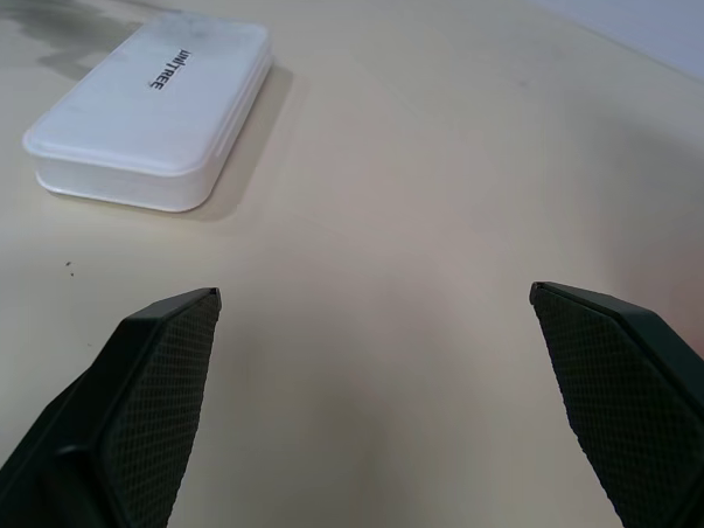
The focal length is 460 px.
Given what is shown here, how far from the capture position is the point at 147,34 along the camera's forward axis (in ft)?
0.818

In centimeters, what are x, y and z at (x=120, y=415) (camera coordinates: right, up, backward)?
(-3.0, -2.0, -5.9)

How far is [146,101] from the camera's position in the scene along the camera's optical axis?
0.683ft

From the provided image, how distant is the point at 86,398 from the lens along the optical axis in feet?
0.196

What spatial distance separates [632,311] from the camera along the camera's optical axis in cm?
7.6

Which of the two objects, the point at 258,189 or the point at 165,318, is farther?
the point at 258,189

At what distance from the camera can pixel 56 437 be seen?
0.056 m

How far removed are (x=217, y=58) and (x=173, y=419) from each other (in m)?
0.222

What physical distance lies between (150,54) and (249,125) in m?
0.062

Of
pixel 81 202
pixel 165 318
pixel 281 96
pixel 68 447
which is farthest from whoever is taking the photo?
pixel 281 96

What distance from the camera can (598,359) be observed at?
0.078 m

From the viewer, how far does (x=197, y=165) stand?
19.0cm

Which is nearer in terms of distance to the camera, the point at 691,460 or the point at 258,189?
the point at 691,460

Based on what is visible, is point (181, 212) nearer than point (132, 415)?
No

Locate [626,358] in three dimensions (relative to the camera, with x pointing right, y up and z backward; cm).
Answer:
(4.2, -1.4, -7.1)

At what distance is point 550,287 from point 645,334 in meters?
0.028

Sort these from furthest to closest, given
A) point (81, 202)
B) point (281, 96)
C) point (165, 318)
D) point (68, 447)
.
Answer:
point (281, 96) → point (81, 202) → point (165, 318) → point (68, 447)

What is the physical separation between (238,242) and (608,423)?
16.0cm

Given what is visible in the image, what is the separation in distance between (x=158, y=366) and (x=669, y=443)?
0.073m

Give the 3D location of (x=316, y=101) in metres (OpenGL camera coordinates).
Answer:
(-0.023, 0.105, -0.296)

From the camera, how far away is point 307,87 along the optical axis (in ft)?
1.002

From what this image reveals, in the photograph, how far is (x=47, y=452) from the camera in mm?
54
